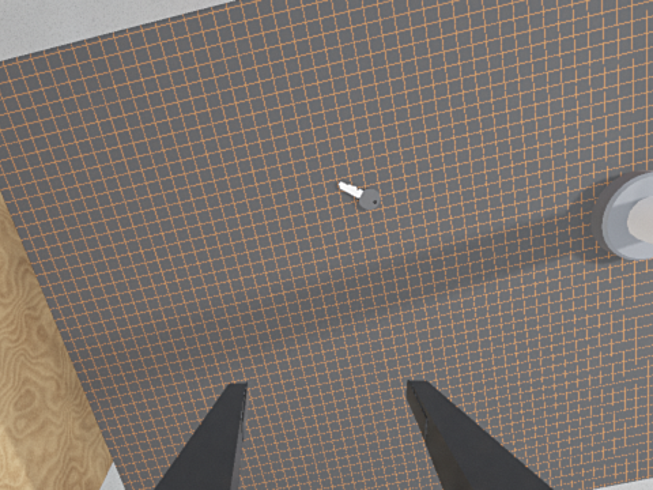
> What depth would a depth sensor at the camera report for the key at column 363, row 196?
44.8 centimeters
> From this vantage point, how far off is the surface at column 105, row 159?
41.4 centimeters
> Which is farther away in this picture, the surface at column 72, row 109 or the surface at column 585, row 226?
the surface at column 585, row 226
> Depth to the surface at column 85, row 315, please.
45.5 centimeters
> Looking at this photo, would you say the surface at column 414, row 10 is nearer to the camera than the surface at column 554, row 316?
yes
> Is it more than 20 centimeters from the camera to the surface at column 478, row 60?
yes
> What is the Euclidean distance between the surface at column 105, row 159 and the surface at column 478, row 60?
36.7 centimeters
